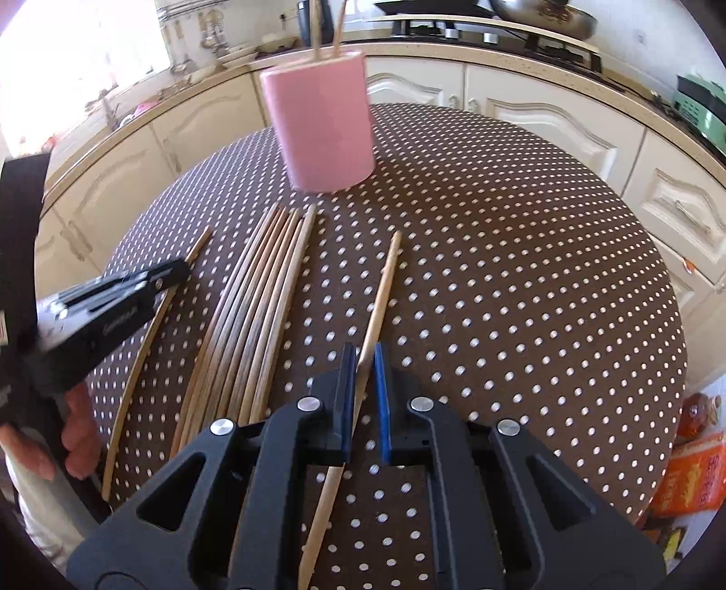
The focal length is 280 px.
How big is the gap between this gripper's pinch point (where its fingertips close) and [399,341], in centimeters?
2.0

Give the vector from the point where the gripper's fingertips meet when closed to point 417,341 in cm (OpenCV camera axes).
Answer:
(2.5, -0.5, 1.0)

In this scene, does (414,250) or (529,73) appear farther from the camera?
(529,73)

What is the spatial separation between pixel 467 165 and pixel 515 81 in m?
0.392

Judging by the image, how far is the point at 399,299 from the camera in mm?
156

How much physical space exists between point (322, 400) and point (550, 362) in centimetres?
11.6

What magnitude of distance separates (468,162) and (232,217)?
227 mm

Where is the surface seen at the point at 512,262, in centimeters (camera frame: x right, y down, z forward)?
(9.5, -1.1, 16.3)

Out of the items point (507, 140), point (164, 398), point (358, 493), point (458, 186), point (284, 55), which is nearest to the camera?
point (358, 493)

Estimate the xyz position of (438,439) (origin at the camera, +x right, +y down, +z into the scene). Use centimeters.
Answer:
(1.9, 4.2, 6.3)

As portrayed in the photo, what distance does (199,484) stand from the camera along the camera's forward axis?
43 mm

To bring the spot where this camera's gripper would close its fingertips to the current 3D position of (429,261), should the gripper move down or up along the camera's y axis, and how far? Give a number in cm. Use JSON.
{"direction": "up", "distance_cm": 4.8}

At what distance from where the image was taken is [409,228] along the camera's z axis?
0.191 metres

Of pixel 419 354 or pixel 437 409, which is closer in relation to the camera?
pixel 437 409

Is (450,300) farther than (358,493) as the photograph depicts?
Yes

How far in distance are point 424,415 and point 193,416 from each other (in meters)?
0.124

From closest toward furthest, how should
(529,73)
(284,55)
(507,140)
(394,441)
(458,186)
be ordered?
(394,441)
(458,186)
(507,140)
(529,73)
(284,55)

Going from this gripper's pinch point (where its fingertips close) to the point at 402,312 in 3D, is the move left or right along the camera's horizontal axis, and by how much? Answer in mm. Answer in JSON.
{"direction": "right", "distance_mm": 19}

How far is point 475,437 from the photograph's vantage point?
0.225 ft

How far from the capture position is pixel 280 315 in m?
0.153

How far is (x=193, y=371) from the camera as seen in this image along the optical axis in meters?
0.135

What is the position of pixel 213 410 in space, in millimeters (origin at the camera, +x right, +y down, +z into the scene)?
(-80, 69, 119)

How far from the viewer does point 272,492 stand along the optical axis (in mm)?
45

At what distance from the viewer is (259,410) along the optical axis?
0.120m

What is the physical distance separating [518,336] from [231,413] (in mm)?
155

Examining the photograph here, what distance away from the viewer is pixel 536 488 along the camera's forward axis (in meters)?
0.041

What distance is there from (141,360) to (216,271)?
0.291ft
